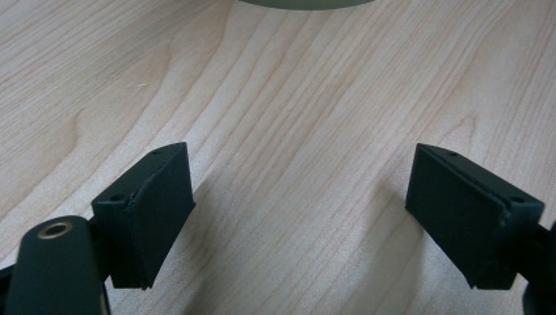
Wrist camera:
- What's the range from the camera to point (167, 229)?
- 0.08 metres from the camera.
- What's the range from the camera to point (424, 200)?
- 0.08 metres from the camera.
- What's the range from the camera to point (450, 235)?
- 0.07 metres from the camera.
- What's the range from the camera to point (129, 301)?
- 0.09 metres from the camera.
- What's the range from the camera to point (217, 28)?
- 0.14 metres from the camera.
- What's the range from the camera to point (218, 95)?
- 0.12 metres from the camera.
